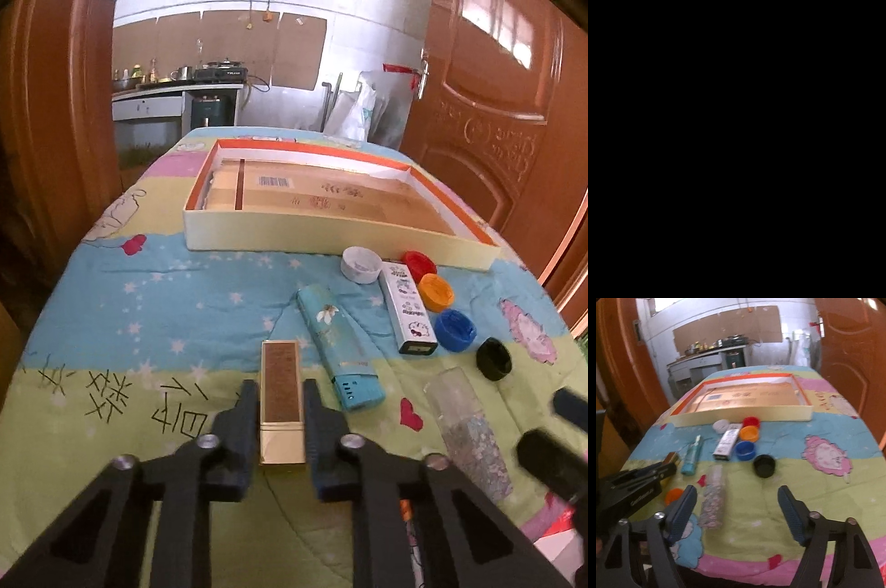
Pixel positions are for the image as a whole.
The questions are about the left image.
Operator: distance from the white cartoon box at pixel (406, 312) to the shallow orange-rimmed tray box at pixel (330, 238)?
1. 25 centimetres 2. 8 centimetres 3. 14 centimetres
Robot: 2
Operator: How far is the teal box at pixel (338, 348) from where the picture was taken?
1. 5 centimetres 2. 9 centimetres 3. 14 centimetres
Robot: 3
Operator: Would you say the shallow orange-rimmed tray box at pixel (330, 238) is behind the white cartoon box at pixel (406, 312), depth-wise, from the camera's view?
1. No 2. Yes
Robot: 2
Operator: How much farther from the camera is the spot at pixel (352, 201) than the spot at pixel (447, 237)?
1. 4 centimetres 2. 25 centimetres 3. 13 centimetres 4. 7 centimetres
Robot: 4
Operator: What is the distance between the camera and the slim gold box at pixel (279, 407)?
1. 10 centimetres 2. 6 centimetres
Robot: 1
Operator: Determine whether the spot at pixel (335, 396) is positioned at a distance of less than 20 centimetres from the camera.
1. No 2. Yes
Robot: 2
